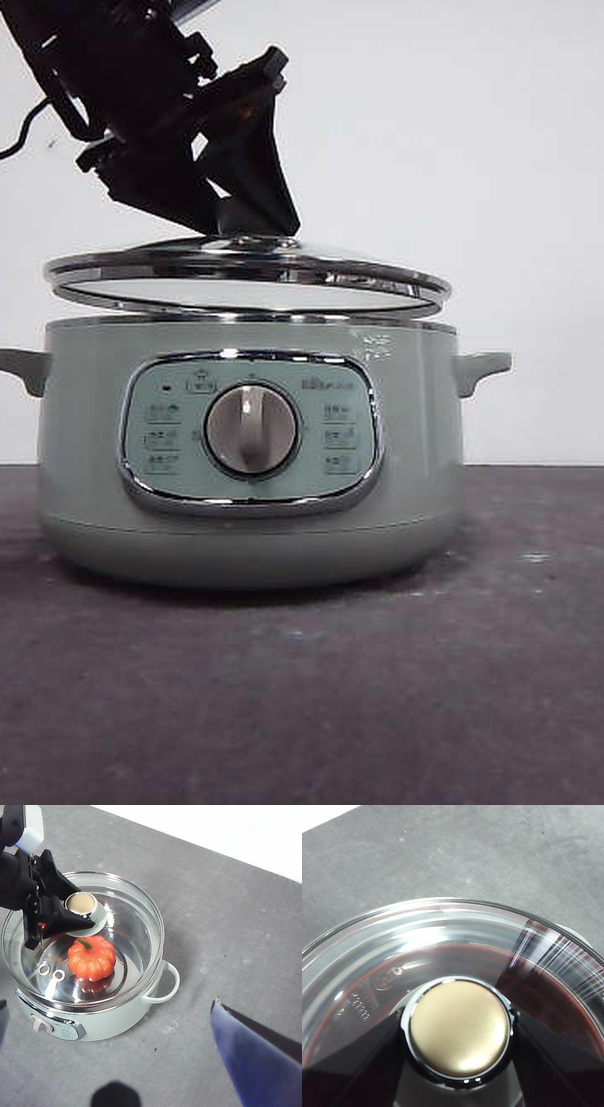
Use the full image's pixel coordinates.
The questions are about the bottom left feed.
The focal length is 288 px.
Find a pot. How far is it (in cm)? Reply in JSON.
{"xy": [94, 1020], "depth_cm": 39.4}
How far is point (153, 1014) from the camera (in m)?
0.52
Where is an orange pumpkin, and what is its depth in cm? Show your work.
Position in the image: (91, 958)
Endpoints: (68, 960), (115, 957)
Span in pixels = √((115 − 68)² + (960 − 957)²) = 47 px
Actual span ≈ 7.7 cm
Depth = focal length × actual span / span in pixels = 288 × 7.7 / 47 = 47.2 cm
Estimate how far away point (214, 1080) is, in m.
0.46
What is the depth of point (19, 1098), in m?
0.45
